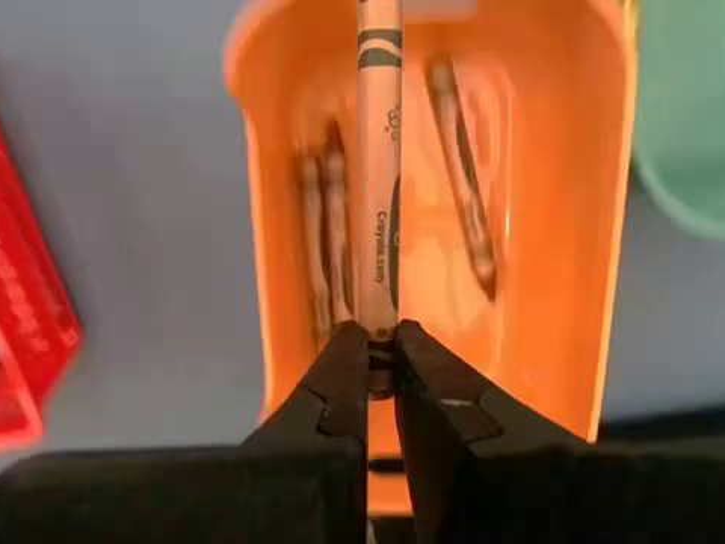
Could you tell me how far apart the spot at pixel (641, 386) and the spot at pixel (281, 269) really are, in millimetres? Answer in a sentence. The distance separating the spot at pixel (641, 386) and the spot at pixel (281, 269) is roughly 159 mm.
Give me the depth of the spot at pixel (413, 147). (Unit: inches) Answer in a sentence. The camera is separated from the spot at pixel (413, 147) by 7.2 in.
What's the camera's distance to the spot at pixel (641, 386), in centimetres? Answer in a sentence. The distance from the camera to the spot at pixel (641, 386) is 21.3 cm.
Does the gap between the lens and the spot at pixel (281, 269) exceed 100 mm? Yep.
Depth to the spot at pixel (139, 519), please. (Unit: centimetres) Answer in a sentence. The estimated depth of the spot at pixel (139, 519) from the camera is 3.6 cm.
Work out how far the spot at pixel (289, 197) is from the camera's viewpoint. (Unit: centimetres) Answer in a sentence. From the viewpoint of this photo, the spot at pixel (289, 197) is 17.5 cm away.
